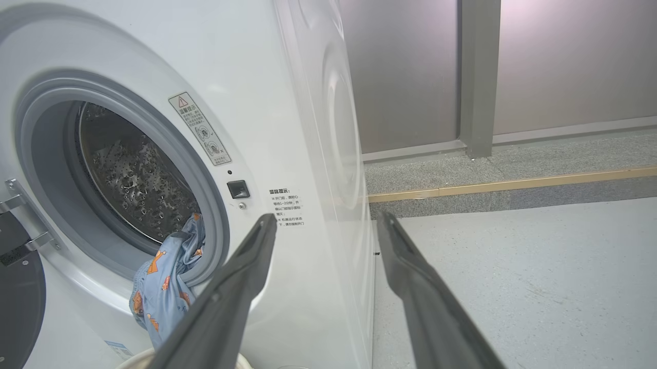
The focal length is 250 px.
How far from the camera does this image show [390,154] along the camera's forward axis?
1205mm

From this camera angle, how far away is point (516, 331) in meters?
0.534

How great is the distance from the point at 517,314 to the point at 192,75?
77.0 centimetres

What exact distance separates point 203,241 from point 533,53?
127.6 cm

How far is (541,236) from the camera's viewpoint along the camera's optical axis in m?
0.758

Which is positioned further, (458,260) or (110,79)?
(458,260)

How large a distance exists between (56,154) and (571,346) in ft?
3.289

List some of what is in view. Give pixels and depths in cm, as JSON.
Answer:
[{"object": "pillar", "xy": [478, 77], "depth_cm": 94.1}, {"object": "grey wall", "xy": [411, 72], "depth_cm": 104.5}]

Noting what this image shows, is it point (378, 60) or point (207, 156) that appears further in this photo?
point (378, 60)

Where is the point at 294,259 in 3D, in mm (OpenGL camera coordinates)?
(-40, -93, -310)

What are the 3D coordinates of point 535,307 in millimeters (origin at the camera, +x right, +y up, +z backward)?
(486, -290, -570)

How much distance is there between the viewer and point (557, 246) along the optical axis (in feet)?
2.335

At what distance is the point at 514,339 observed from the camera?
1.706 ft

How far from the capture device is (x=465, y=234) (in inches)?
33.05

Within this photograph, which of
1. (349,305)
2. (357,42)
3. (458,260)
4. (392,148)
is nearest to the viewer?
(349,305)

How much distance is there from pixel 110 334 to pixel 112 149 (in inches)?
15.49

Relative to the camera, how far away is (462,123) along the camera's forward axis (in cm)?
109.7

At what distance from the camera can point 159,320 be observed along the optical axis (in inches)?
15.02
